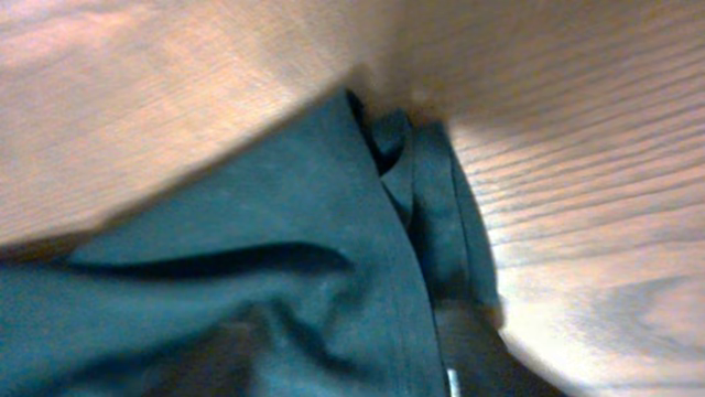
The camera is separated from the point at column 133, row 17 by 6.6 inches.
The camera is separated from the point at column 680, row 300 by 6.0 inches.
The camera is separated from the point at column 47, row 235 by 8.5 inches.
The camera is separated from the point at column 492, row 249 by 6.4 inches.
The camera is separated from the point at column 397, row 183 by 6.1 inches.
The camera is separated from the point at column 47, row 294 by 8.3 inches.
